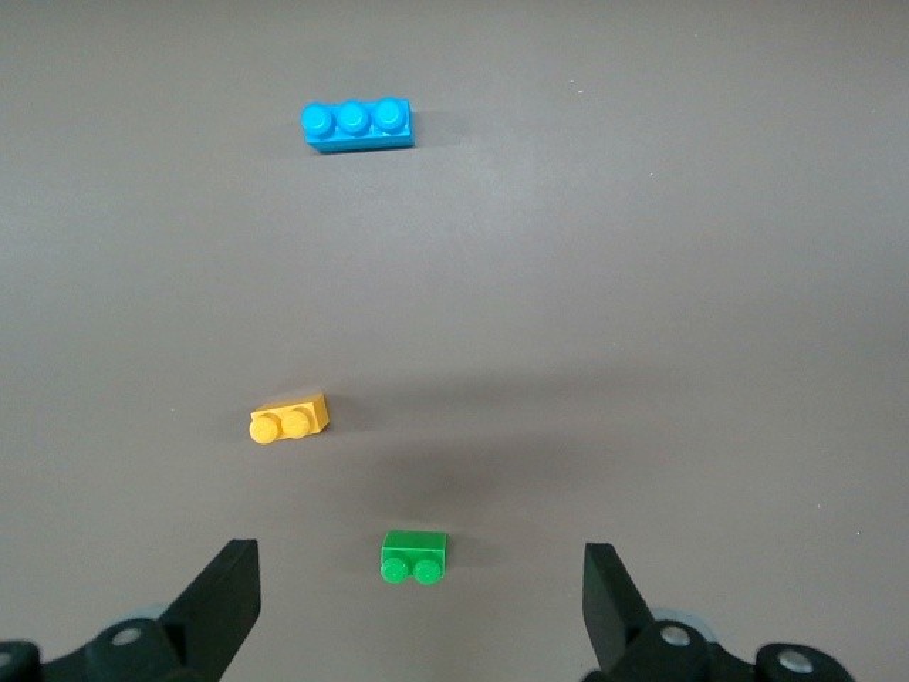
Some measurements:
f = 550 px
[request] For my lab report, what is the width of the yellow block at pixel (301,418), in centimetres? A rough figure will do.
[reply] It measures about 4 centimetres.
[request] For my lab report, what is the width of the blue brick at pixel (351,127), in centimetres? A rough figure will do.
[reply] It measures about 4 centimetres.
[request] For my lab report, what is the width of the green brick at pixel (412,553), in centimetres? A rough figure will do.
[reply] It measures about 6 centimetres.
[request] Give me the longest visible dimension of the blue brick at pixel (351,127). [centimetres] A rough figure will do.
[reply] Looks like 9 centimetres.
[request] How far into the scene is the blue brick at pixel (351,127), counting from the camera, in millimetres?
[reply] About 482 millimetres from the camera.
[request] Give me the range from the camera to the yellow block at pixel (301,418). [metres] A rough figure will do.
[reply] 0.52 metres from the camera.
